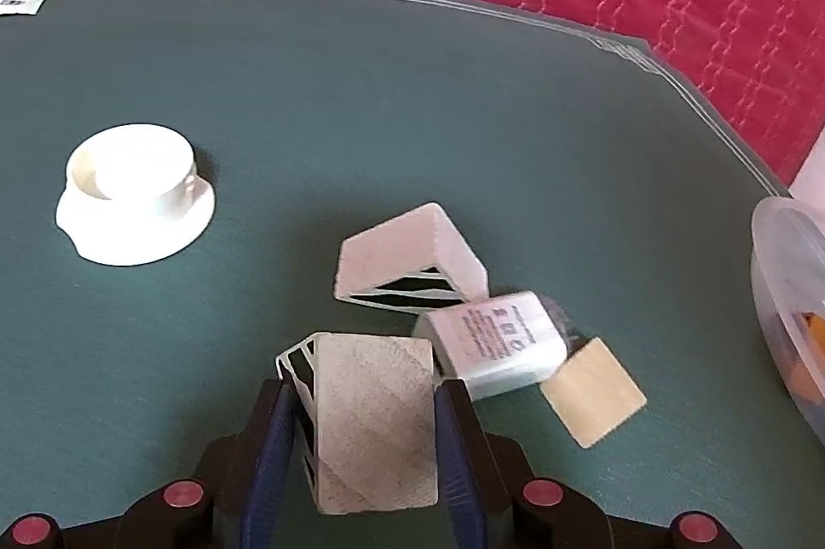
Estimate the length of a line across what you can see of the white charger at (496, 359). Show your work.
Real size ~ 3.0 cm
Edges: (481, 301), (505, 392)
Apparent size = sqrt((505 - 481)**2 + (392 - 301)**2) = 94 px
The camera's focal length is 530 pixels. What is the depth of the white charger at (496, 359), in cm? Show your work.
Distance = focal length * real size / apparent size = 530 * 3.0 / 94 = 16.9 cm
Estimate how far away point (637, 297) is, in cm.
21.9
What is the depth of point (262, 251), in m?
0.194
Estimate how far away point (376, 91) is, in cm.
29.8
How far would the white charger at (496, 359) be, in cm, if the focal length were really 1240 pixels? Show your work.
Distance = focal length * real size / apparent size = 1240 * 3.0 / 94 = 39.6 cm
